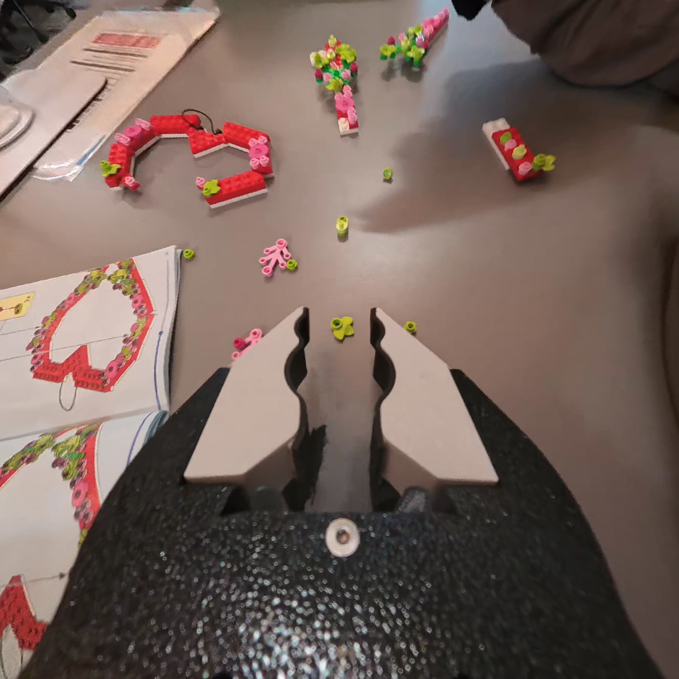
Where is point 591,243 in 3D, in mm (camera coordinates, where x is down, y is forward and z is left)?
(-59, 175, -155)

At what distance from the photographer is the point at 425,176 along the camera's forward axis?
21.4 centimetres

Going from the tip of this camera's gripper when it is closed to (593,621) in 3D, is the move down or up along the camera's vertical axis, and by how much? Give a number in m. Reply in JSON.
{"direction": "down", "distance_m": 0.058}

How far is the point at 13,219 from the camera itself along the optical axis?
10.32 inches

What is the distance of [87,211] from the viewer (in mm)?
252

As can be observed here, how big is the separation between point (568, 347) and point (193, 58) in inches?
18.59

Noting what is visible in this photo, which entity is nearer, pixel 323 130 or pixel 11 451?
pixel 11 451

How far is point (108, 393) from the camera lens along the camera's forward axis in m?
0.174

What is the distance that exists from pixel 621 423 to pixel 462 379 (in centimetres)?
11.2

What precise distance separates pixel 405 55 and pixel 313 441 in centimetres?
35.6

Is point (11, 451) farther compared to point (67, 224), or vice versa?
point (67, 224)

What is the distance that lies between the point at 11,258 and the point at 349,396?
312 millimetres

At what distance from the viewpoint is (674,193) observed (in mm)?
179

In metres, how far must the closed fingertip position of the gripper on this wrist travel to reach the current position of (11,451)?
0.204

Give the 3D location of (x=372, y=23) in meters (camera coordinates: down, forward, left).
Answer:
(-0.336, 0.303, -0.035)

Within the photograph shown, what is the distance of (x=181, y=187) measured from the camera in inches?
9.72

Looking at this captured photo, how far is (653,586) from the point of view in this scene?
11.5 cm

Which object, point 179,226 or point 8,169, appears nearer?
point 179,226

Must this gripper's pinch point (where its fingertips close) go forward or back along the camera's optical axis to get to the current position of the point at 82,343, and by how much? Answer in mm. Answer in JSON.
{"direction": "forward", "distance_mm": 39}

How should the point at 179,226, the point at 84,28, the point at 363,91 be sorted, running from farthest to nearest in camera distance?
the point at 84,28, the point at 363,91, the point at 179,226

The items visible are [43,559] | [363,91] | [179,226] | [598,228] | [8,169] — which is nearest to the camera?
[43,559]

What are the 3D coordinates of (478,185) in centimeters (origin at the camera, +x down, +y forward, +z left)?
(-11.0, 20.4, -9.9)

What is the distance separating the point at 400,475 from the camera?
0.231ft

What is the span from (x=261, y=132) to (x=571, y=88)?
9.91 inches

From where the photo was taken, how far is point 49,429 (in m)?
0.176

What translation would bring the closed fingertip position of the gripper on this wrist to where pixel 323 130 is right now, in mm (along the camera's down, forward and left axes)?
(-168, 98, 15)

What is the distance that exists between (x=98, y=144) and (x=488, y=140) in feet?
1.205
